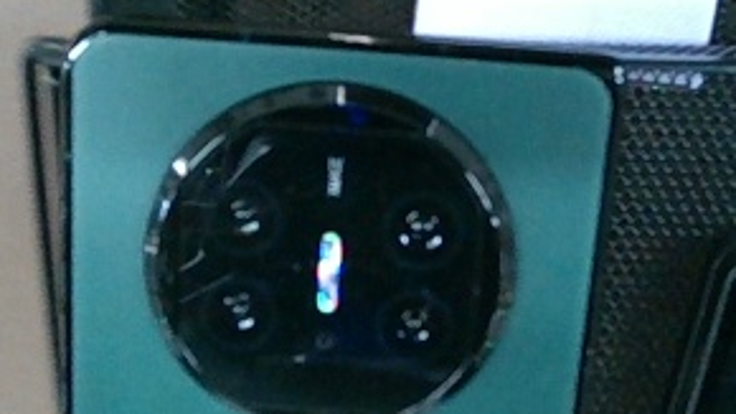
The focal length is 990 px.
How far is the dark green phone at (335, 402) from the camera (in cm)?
13.4
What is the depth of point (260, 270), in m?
0.126
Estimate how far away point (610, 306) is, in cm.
22.2
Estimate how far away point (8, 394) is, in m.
0.370
